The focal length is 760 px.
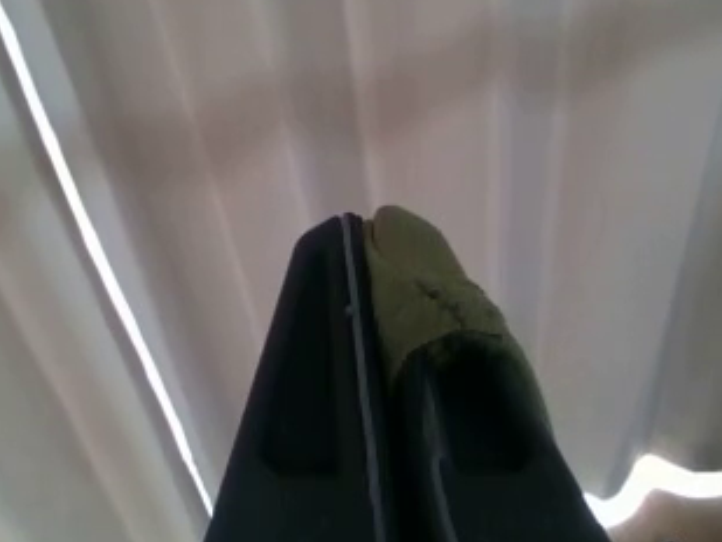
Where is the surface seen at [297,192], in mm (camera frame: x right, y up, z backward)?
(-58, 70, -666)

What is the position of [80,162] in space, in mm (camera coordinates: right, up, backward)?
(-230, 89, -601)

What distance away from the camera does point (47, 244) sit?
0.644 m

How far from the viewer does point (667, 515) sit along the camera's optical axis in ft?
3.914

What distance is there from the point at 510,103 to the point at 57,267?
42.3 centimetres

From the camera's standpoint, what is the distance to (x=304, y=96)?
62.1 cm

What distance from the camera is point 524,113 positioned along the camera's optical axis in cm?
69.1

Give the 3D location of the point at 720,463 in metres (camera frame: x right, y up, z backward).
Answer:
(0.553, -0.298, -1.208)

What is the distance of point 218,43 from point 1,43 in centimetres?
16.0

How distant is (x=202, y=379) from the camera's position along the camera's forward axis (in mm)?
811

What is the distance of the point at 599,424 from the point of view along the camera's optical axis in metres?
1.045

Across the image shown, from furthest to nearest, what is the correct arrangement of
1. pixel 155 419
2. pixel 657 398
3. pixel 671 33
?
pixel 657 398 > pixel 155 419 > pixel 671 33

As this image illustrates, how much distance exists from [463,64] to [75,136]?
0.323 meters

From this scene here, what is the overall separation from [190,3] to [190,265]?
25.4 cm

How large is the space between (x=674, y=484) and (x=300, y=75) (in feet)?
3.090

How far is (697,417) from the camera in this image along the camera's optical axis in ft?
3.635

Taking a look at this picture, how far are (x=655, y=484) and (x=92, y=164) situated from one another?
99.5 centimetres

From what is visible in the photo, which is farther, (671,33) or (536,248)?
(536,248)

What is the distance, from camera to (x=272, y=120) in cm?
62.2

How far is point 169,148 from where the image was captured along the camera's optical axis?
0.647 metres

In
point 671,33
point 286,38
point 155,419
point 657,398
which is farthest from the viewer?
point 657,398

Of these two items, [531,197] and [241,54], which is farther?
[531,197]

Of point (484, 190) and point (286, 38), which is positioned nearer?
point (286, 38)
